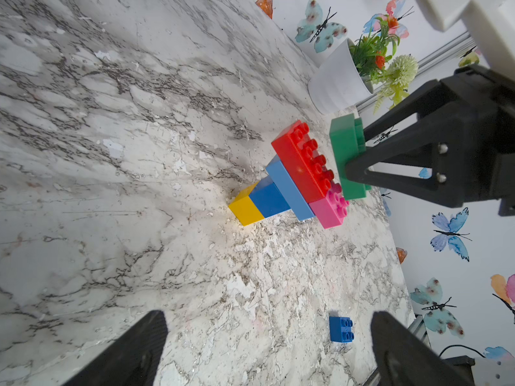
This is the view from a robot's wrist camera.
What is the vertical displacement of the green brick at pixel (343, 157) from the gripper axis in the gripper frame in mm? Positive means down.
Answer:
-38
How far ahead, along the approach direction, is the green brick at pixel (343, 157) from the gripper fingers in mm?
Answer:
100
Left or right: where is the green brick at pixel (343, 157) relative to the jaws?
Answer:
right
